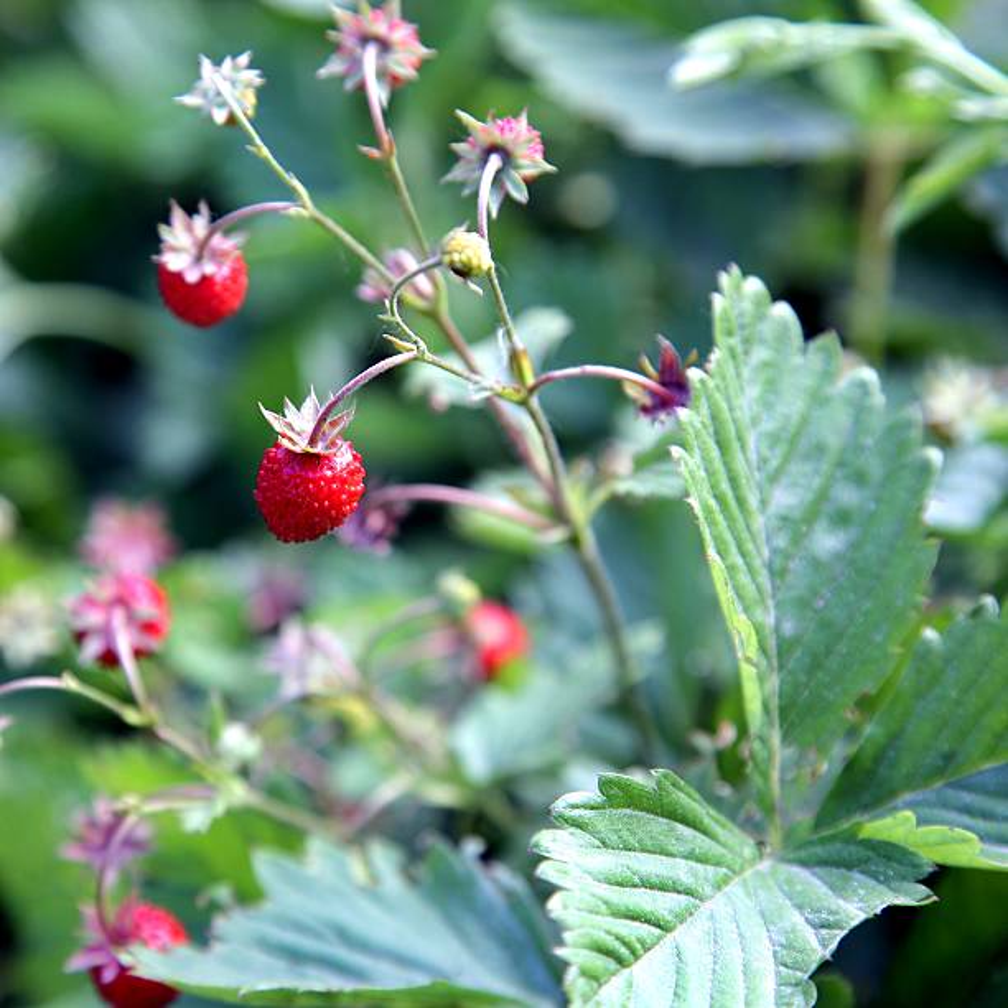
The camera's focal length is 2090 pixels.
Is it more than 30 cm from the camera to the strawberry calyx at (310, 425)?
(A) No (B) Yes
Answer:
(A)
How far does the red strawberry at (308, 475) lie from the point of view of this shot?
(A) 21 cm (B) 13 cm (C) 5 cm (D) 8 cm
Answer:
(A)
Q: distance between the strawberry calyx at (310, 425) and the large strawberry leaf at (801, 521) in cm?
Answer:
6 cm
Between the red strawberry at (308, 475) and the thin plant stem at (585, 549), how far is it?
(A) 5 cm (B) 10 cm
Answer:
(A)
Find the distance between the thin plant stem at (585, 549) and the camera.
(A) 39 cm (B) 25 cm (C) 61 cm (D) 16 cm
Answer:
(B)
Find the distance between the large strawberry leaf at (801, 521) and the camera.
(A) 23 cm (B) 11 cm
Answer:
(A)
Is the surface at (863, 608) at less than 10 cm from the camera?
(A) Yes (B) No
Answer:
(B)
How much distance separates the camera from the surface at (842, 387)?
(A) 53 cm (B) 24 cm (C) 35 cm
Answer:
(B)
